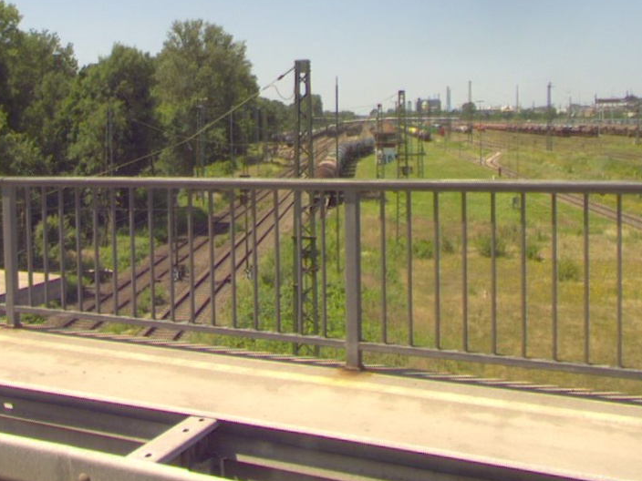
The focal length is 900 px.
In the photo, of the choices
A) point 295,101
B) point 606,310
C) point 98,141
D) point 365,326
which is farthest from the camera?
point 98,141

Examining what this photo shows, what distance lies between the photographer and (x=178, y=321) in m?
46.3

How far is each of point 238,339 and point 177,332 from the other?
17.2ft

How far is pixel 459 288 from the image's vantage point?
55.1 metres

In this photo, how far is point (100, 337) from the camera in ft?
137

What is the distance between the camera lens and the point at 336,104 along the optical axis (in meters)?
54.0

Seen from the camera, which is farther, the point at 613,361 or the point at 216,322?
the point at 216,322

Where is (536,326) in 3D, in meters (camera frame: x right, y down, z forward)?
(9.48, 3.68, 45.12)

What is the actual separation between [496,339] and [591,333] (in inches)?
169

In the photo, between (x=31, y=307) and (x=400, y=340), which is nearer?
(x=31, y=307)

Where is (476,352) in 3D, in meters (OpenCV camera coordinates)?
(6.07, 4.32, 39.88)

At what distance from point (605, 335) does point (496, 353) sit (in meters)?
6.29

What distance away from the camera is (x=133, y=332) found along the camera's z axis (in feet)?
142

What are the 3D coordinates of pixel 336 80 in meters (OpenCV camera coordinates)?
(0.85, -9.10, 53.99)

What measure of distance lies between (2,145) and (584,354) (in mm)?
31363

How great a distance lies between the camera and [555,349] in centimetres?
4078

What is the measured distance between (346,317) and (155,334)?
916cm

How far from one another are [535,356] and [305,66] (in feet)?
66.9

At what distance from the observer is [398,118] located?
65.4 metres

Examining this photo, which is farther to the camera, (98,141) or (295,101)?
(98,141)

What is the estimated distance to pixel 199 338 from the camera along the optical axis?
40333 mm

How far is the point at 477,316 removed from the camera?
1837 inches

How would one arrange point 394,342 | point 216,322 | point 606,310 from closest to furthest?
point 394,342 → point 216,322 → point 606,310
